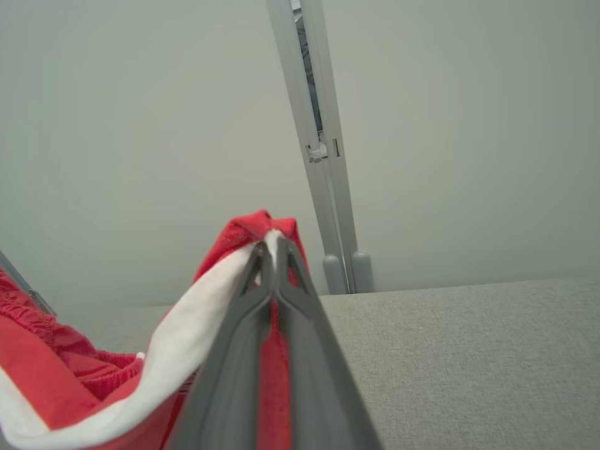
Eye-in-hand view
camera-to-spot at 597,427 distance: 0.25 m
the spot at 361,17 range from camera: 0.49 m
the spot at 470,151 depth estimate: 0.58 m
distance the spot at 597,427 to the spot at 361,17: 0.55 m
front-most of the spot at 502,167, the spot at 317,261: the spot at 502,167
